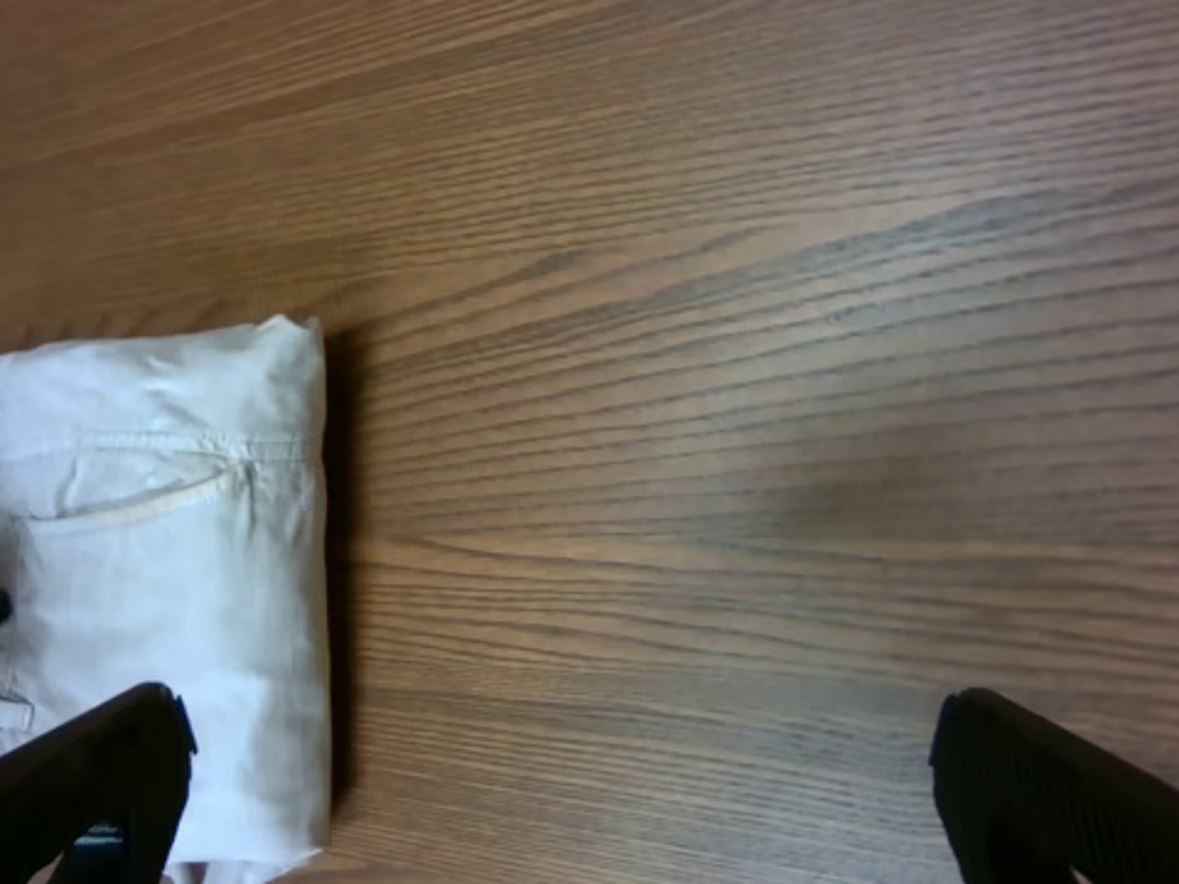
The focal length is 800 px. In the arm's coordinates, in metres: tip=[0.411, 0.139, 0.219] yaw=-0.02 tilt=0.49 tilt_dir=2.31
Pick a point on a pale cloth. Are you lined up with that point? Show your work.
Pale cloth: pixel (121, 453)
Where the gripper would land: (766, 485)
Error right in the image ≈ -0.257 m
Error up in the image ≈ 0.010 m
Image right, in the arm's axes = (cos(yaw), sin(yaw)) = (cos(-0.02), sin(-0.02)) = (1.000, -0.020)
Image up, in the arm's axes = (-sin(yaw), cos(yaw)) = (0.020, 1.000)
Move = error right × image right + error up × image up = -0.257 × (1.000, -0.020) + 0.010 × (0.020, 1.000) = (-0.257, 0.015) m
Target = tip + move = (0.411, 0.139) + (-0.257, 0.015) = (0.154, 0.154) m
Distance to move = √((-0.257)² + 0.015²) = 0.257 m
Lined up (within 0.02 m)? 0.257 ≥ 0.02, so no
